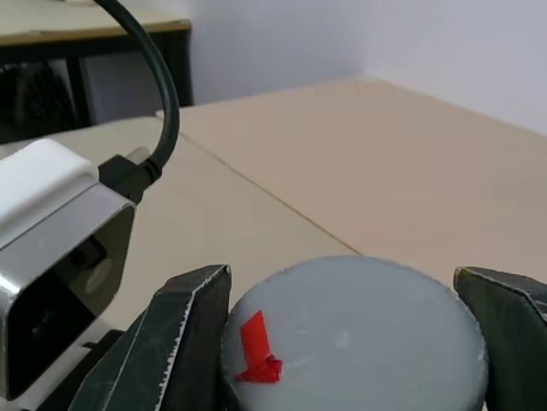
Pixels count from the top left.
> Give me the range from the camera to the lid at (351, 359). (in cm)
approximately 7.9 cm
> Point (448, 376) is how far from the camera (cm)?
approximately 7.5 cm
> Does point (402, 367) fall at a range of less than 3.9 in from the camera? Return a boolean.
true
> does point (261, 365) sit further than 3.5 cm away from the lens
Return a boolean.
true
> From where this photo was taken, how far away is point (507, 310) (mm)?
approximately 78 mm
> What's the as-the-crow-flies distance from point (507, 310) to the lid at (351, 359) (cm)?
approximately 2.7 cm
